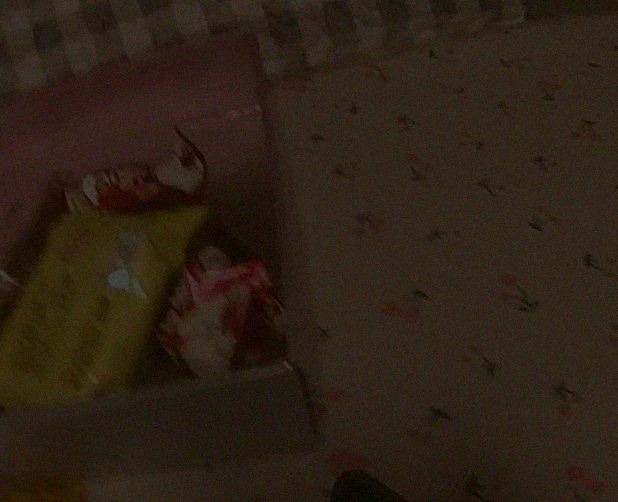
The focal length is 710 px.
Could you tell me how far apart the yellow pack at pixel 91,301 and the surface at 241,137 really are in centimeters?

14.2 cm

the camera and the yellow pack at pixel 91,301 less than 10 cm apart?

No.

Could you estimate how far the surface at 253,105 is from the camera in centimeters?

34.9 cm.

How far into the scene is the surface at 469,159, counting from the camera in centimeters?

30.4 cm, roughly.

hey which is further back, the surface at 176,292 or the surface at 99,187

The surface at 99,187 is deeper.

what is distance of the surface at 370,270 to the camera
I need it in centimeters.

Close to 26.8 cm.

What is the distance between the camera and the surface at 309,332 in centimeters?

The camera is 21.2 cm from the surface at 309,332.

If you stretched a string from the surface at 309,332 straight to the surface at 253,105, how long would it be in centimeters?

roughly 16.9 cm

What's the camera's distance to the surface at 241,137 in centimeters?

I'd say 33.8 cm.

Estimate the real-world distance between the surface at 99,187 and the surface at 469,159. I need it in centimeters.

Around 15.6 cm, point to point.

